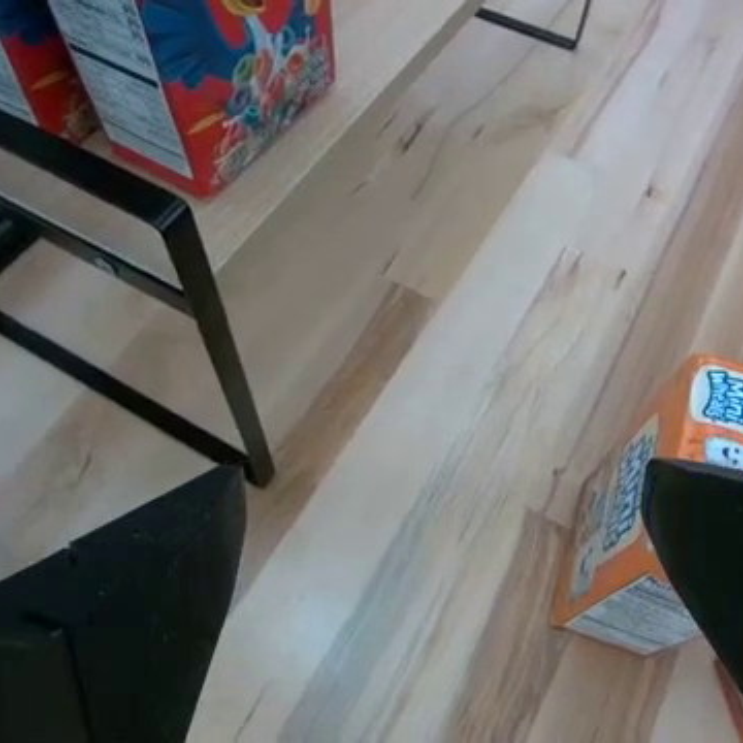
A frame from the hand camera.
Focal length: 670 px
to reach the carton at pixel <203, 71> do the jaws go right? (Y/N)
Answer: N
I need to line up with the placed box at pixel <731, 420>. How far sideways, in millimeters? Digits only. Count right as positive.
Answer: +96
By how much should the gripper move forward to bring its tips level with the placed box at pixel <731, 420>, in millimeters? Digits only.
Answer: 89
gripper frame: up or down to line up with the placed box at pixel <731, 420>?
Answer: down
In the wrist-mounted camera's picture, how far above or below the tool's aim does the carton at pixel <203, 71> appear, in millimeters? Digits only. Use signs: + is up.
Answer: +72
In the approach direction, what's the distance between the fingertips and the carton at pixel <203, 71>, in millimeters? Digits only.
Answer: 105
